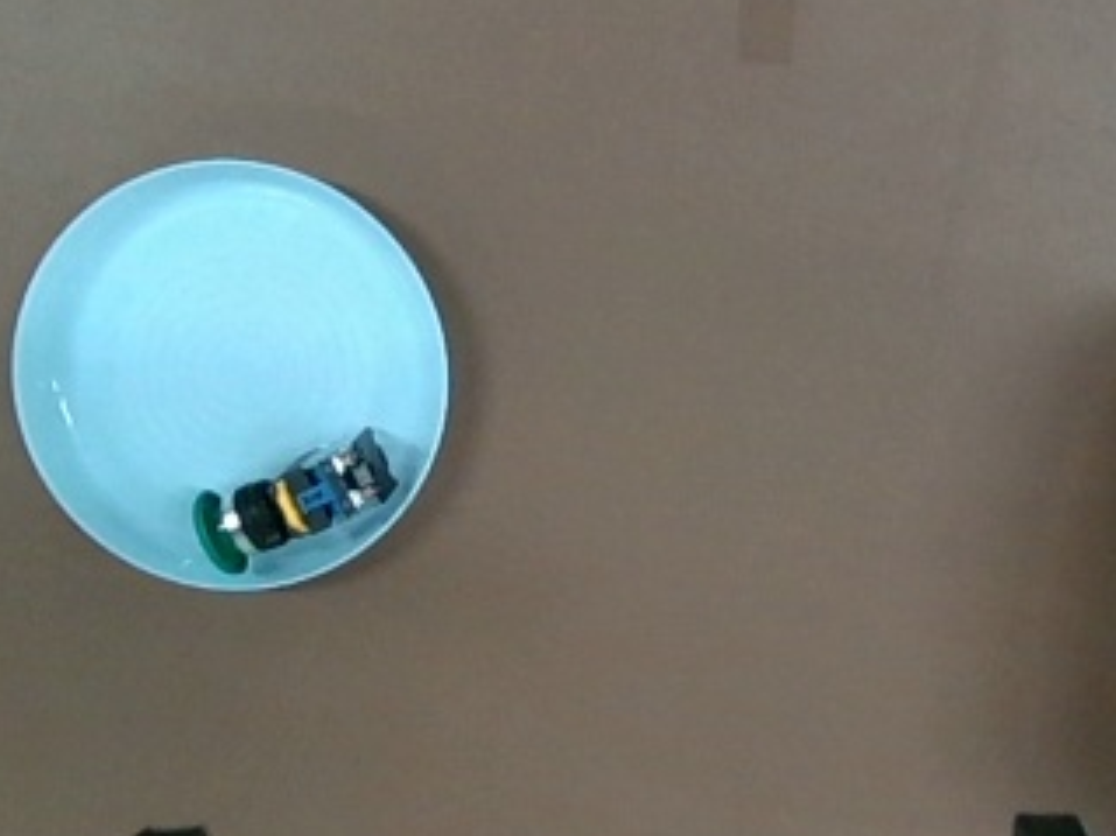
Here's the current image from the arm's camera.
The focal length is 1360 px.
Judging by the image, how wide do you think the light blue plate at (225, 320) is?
183 mm
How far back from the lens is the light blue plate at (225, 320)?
587 mm
